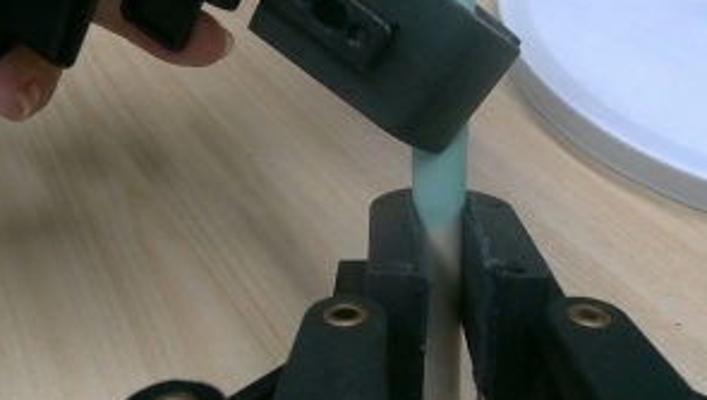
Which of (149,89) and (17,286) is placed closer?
(17,286)

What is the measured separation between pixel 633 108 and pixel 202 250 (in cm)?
14.8

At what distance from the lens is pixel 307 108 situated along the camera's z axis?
0.659 feet

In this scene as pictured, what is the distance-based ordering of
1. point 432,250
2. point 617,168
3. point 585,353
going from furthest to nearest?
point 617,168 > point 432,250 > point 585,353

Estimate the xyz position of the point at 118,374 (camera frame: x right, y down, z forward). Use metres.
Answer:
(-0.064, 0.048, 0.148)

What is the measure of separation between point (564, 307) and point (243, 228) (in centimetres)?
12.1

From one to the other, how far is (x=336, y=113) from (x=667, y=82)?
118 mm

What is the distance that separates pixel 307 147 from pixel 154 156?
5.7cm

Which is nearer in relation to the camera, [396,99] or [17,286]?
[396,99]

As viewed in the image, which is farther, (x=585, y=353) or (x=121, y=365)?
(x=121, y=365)

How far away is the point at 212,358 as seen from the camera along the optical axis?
0.482 feet

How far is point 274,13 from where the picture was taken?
86mm

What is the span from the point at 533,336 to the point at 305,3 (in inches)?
2.46

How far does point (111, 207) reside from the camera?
0.18 m

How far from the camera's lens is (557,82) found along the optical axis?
176mm

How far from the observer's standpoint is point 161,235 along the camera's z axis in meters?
0.17

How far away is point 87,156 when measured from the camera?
200 millimetres

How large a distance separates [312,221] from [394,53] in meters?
0.11

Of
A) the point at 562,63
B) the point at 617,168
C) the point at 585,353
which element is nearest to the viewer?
the point at 585,353

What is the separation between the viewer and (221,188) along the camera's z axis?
18.3 cm

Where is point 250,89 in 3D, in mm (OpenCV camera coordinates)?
(-41, -44, 211)

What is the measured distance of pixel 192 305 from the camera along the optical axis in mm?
157

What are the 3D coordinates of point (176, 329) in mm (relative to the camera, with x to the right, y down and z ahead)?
(-51, 37, 153)
